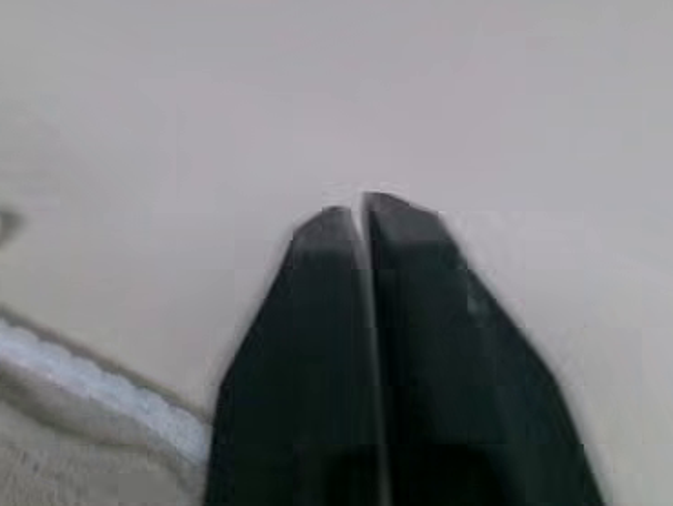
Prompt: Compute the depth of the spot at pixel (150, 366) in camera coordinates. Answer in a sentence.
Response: The spot at pixel (150, 366) lies at roughly 0.189m from the camera.

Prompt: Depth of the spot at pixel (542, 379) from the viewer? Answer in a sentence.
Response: From the lens, the spot at pixel (542, 379) is about 0.070m away.

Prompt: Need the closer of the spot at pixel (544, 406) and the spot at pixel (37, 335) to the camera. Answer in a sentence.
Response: From the camera's viewpoint, the closer of the spot at pixel (544, 406) and the spot at pixel (37, 335) is the spot at pixel (544, 406).

